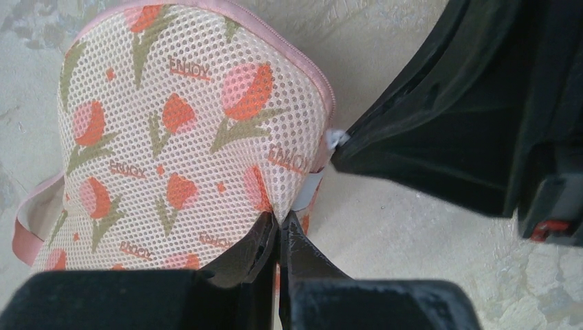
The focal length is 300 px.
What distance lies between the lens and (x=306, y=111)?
122mm

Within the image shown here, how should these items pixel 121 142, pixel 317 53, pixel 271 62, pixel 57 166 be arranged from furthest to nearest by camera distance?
pixel 57 166, pixel 317 53, pixel 121 142, pixel 271 62

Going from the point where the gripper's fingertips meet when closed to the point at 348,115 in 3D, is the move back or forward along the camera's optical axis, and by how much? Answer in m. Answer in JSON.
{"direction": "forward", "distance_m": 0.076}

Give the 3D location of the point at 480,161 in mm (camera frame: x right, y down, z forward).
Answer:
(67, -3, 106)

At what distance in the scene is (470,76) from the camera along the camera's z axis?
69mm

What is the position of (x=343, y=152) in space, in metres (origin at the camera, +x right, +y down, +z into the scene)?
(0.023, -0.007, 0.141)

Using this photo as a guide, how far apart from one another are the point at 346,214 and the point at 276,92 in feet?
0.457

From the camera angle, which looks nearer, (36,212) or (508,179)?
(508,179)

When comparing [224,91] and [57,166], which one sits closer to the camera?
[224,91]

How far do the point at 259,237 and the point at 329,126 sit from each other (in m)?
0.057

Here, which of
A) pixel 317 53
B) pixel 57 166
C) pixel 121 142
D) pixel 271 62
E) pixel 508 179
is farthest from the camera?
pixel 57 166

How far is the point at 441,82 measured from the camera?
0.264ft

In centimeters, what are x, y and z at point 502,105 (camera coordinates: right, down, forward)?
(5.3, -1.6, 7.5)

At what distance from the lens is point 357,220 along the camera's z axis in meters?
0.233

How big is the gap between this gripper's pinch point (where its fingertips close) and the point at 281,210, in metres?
0.024

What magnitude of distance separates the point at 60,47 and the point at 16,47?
3.7cm

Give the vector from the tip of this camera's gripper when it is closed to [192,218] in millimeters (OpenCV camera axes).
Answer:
(-51, 4, 17)

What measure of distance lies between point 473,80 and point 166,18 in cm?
12.9

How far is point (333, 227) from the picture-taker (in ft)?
0.770

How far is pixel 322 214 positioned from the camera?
234mm

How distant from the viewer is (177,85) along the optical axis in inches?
5.54

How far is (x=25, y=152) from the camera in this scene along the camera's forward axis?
0.809 ft

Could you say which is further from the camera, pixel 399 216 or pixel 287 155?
pixel 399 216

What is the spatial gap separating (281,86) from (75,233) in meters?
0.172

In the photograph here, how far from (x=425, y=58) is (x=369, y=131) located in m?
0.034

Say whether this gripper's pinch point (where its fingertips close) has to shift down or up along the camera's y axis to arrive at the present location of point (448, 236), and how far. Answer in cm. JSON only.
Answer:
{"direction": "down", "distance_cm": 3.0}

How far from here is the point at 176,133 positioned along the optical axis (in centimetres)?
15.1
